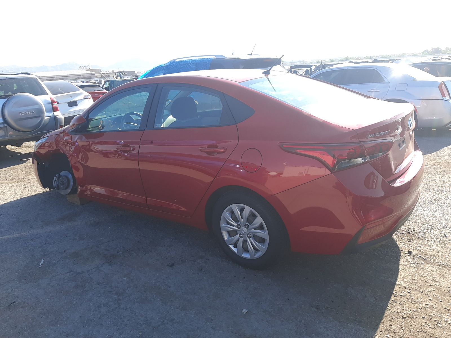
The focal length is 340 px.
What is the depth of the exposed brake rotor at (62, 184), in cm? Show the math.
Opposite edges: (63, 170), (64, 194)
Real size ≈ 28.4 cm
Size in pixels = sqrt((64 - 63)^2 + (194 - 170)^2) = 24 px
Depth = focal length * real size / size in pixels = 340 * 28.4 / 24 = 402.3 cm
